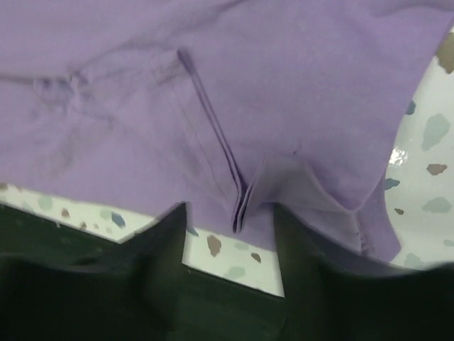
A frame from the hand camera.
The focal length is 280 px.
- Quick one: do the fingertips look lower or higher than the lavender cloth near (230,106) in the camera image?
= lower
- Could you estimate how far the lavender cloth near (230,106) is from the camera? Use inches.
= 7.0
